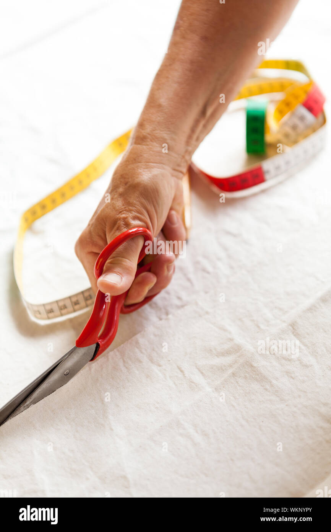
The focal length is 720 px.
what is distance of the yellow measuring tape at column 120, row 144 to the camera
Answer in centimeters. about 87.4 cm
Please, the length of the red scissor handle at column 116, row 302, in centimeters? about 12.9 cm
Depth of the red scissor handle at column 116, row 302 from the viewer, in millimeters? about 689 mm
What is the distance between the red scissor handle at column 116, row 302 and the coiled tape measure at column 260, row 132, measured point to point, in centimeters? about 29.2 cm
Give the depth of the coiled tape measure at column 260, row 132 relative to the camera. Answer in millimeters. about 843 mm
